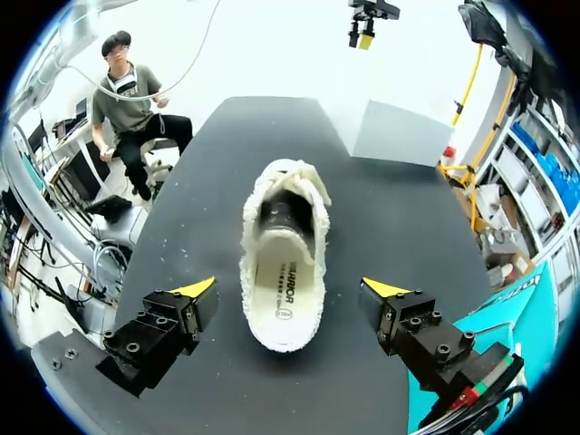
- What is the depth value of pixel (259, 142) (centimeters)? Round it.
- 40 cm
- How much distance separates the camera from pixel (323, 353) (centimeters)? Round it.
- 17 cm
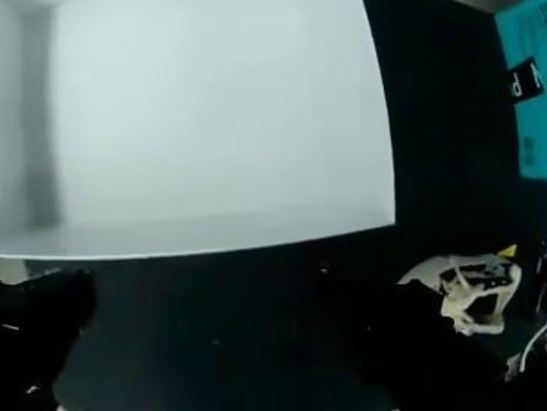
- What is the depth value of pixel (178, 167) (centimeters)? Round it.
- 33 cm
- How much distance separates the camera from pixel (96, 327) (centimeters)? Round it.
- 34 cm
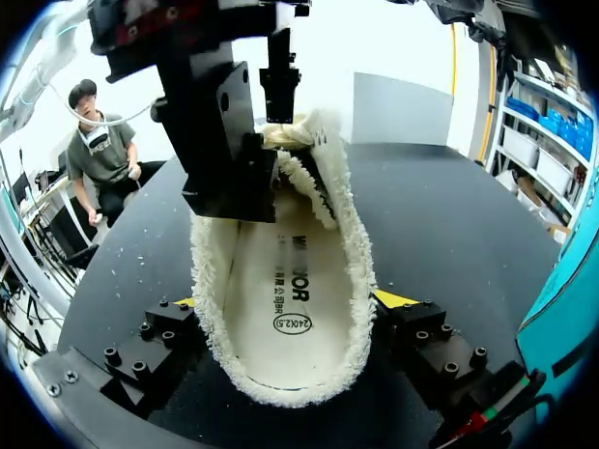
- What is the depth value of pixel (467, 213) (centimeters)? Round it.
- 18 cm
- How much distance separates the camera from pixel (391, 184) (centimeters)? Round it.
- 23 cm
